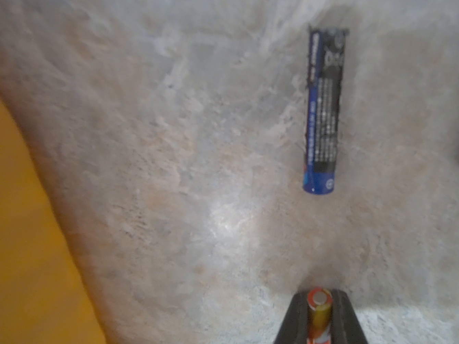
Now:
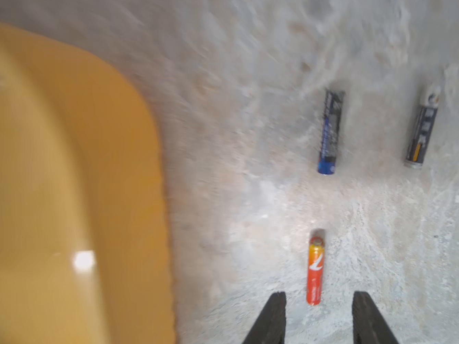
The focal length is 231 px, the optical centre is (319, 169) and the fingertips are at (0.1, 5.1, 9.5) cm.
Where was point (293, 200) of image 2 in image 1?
[269, 233]
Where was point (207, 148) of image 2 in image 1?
[115, 153]
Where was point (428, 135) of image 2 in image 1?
out of view
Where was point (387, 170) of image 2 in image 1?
[431, 179]
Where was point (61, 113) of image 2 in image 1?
out of view
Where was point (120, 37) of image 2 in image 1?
out of view
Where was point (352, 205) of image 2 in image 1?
[369, 238]
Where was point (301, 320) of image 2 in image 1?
out of view
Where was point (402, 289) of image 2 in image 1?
out of view
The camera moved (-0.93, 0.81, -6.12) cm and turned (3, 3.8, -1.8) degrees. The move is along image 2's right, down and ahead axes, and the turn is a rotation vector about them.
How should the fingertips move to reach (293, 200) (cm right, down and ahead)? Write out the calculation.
In image 1: (269, 233)
Lens distortion: small
With the camera's turn undone = (269, 233) rotated by (-3, -3.8, 1.8) degrees = (249, 246)
Disparity in y = 246 − 200 = 46 px
Pixels from centre = 246 − 169 = 77 px
Depth = (focal length × move down − pixels from centre × move ahead) ÷ disparity = (231 × 0.81 − 77 × (-6.12)) ÷ 46 = (187.11 − (-471.24)) ÷ 46 = 658.35 ÷ 46 = 14.3 cm
Right of the camera = (x − centre x) × depth ÷ focal length = (293 − 319) × 14.3 ÷ 231 = -1.6 cm
Down from the camera = (y − centre y) × depth ÷ focal length = (200 − 169) × 14.3 ÷ 231 = 1.9 cm
Offset = (right, down, depth) − fingertips = (-1.6, 1.9, 14.3) − (0.1, 5.1, 9.5) = (-1.7, -3.2, 4.8) cm
Between the fingers? no
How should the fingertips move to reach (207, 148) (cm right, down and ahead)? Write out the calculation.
In image 1: (115, 153)
Lens distortion: small
With the camera's turn undone = (115, 153) rotated by (-3, -3.8, 1.8) degrees = (87, 157)
Disparity in x = 87 − 207 = -120 px
Pixels from centre = 87 − 319 = -232 px
Depth = (focal length × move right − pixels from centre × move ahead) ÷ disparity = (231 × (-0.93) − (-232) × (-6.12)) ÷ (-120) = (-214.83 − 1419.84) ÷ (-120) = -1634.67 ÷ (-120) = 13.6 cm
Right of the camera = (x − centre x) × depth ÷ focal length = (207 − 319) × 13.6 ÷ 231 = -6.6 cm
Down from the camera = (y − centre y) × depth ÷ focal length = (148 − 169) × 13.6 ÷ 231 = -1.2 cm
Offset = (right, down, depth) − fingertips = (-6.6, -1.2, 13.6) − (0.1, 5.1, 9.5) = (-6.7, -6.3, 4.1) cm
Between the fingers? no
